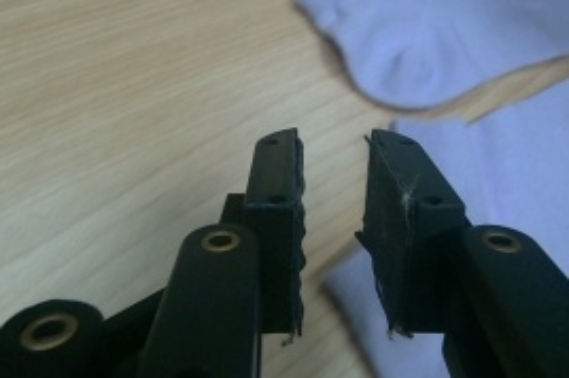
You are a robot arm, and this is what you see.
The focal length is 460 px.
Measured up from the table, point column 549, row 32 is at 0.000 m.
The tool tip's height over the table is 0.030 m.
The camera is 0.130 m above the table.
